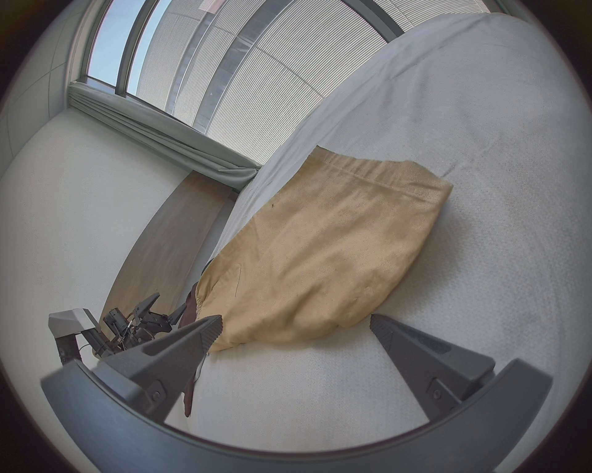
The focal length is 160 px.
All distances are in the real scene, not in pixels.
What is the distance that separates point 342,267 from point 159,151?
1.56m

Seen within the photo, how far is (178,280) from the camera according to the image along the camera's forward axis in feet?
2.61

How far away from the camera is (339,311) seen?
9.6 cm

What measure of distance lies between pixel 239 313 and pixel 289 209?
0.572 feet

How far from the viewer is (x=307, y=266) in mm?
141

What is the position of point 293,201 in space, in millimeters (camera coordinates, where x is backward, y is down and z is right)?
(-266, -59, -2)

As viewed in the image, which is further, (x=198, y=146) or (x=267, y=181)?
(x=198, y=146)

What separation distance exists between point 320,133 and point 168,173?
4.270 ft

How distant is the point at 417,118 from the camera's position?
12.4 centimetres

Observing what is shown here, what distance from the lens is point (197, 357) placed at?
60 millimetres

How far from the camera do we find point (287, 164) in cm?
49.0

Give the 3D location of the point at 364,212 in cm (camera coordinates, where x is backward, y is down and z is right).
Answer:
(-12.1, -2.0, 5.6)

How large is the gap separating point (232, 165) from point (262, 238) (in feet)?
3.62

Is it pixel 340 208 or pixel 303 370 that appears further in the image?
pixel 340 208

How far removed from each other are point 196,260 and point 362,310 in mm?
1081

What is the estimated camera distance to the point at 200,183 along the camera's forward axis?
3.831 ft

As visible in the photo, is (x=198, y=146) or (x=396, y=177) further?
(x=198, y=146)

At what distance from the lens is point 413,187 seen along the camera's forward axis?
8.0cm

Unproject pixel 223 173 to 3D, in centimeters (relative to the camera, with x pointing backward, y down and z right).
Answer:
(-112.9, -48.8, -55.1)

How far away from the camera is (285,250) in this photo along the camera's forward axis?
0.649ft

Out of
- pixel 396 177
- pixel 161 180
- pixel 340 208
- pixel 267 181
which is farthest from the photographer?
pixel 161 180

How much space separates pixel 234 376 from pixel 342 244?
0.764 ft

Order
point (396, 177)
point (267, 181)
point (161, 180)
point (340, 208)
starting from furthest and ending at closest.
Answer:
point (161, 180), point (267, 181), point (340, 208), point (396, 177)
